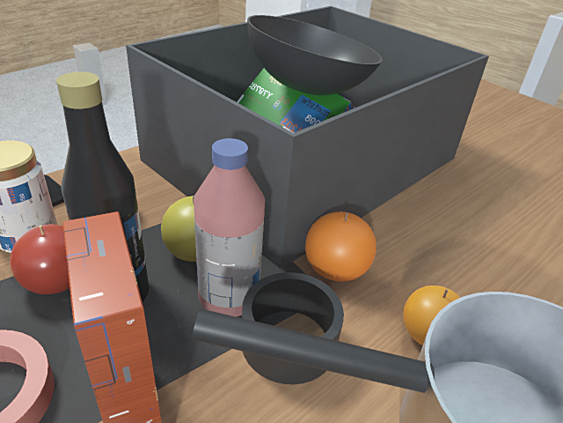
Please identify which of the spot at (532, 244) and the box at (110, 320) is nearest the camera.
Out of the spot at (532, 244) and the box at (110, 320), closest to the camera is the box at (110, 320).
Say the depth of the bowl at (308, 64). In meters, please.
Measured from the camera, the bowl at (308, 64) is 0.566m away.
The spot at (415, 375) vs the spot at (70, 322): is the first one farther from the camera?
No
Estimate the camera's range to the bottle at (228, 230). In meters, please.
The camera sees the bottle at (228, 230) at a depth of 0.406m.
